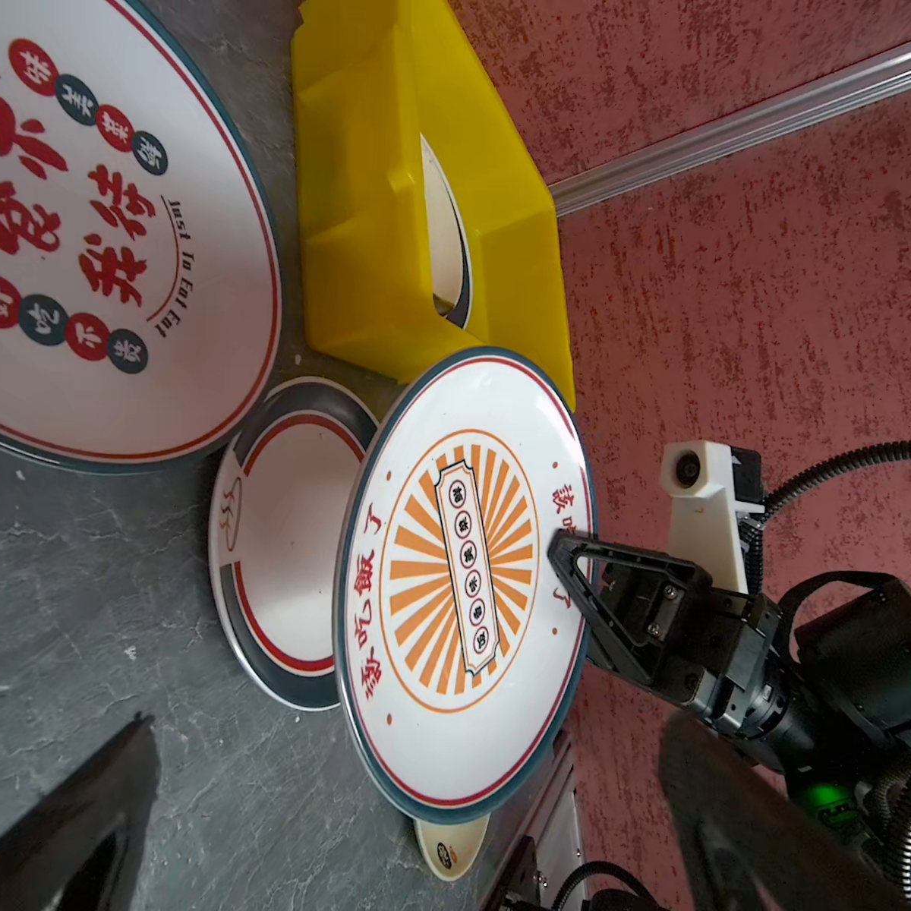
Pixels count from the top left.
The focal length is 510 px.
Tell the distance of the fingers tips to the yellow plastic bin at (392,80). Report lengths in centimetres. Number only.
=> 31.8
